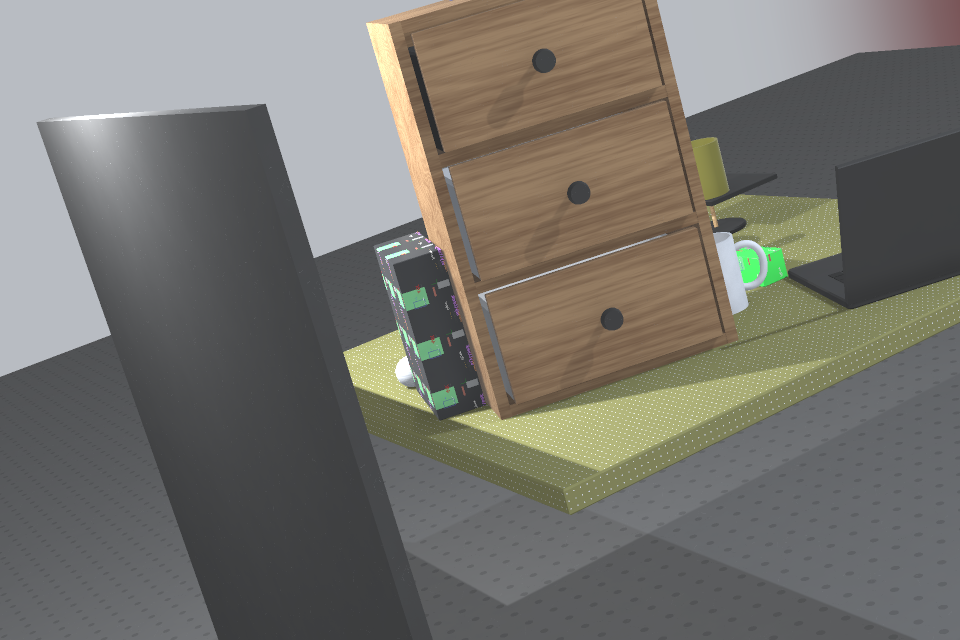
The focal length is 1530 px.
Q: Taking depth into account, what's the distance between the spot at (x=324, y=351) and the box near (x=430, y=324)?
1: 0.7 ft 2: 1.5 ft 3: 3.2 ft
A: 2: 1.5 ft
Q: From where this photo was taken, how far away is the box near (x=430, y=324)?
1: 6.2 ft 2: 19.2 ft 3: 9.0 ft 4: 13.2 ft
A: 1: 6.2 ft
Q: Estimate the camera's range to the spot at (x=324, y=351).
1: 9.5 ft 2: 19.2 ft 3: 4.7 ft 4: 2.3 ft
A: 3: 4.7 ft
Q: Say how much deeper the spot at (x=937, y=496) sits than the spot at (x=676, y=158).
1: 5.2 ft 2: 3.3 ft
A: 2: 3.3 ft
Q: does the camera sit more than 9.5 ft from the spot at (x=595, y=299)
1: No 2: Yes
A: 1: No
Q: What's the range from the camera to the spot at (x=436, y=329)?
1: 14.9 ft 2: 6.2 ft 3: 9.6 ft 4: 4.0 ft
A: 2: 6.2 ft
